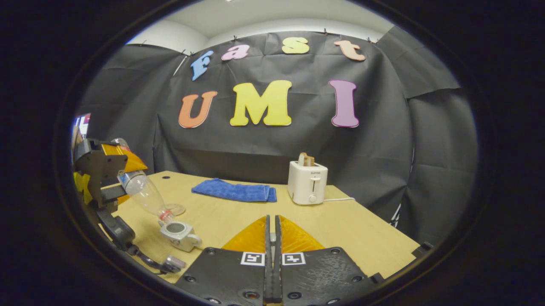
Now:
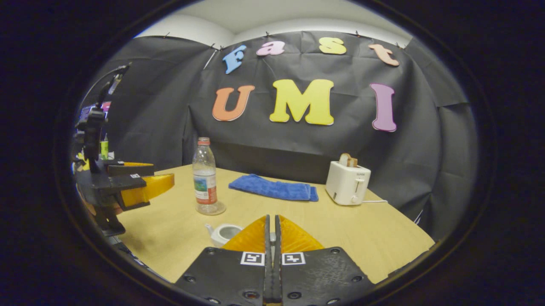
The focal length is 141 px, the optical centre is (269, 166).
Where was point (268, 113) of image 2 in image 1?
[228, 117]
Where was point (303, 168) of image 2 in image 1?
[264, 170]
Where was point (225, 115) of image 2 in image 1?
[189, 122]
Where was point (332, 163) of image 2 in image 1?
[291, 163]
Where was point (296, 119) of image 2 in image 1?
[255, 121]
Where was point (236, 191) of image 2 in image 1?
[197, 195]
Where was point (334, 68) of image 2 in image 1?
[295, 68]
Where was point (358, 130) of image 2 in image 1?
[317, 128]
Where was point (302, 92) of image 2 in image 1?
[260, 95]
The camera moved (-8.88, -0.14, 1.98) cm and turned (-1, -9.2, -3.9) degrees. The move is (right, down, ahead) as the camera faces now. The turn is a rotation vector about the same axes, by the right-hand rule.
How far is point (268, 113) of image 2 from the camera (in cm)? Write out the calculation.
Match in image 1: (228, 117)
Lens distortion: too large to triangulate
Depth ≈ 78.3 cm
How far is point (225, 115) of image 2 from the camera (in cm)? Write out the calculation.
Match in image 1: (189, 122)
Lens distortion: too large to triangulate
Depth ≈ 84.3 cm
